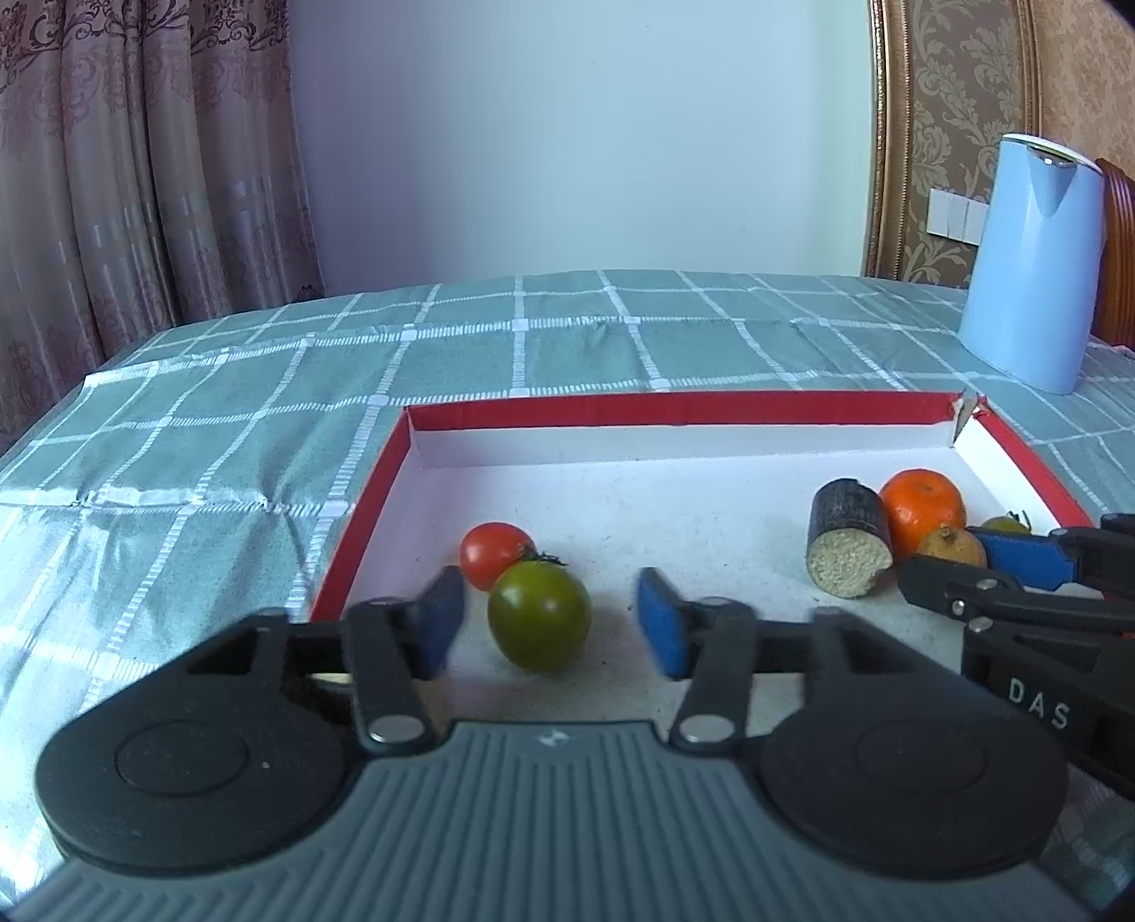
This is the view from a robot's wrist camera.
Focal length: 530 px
Slicing the image top to bottom at a point between the small brown pear-like fruit @ <948, 542> and the green tomato @ <538, 606>, would the green tomato @ <538, 606> be in the left or right half?
Answer: left
Suppose a tracker confused the two and placed the red tomato @ <494, 545> at the small brown pear-like fruit @ <948, 542>'s location. In the image, is its error toward the left or right?
Answer: right
